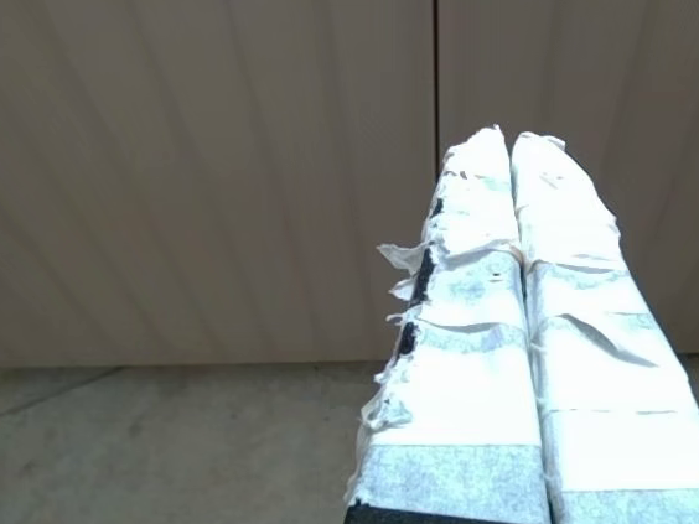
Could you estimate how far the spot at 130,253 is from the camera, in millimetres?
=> roughly 598 mm
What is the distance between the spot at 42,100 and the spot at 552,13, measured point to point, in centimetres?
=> roughly 27.7 cm
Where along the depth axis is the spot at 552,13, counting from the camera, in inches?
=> roughly 14.9 in
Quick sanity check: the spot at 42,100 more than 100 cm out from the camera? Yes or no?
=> no
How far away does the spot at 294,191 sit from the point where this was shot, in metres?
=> roughly 0.522 m
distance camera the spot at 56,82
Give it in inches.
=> roughly 17.4 in
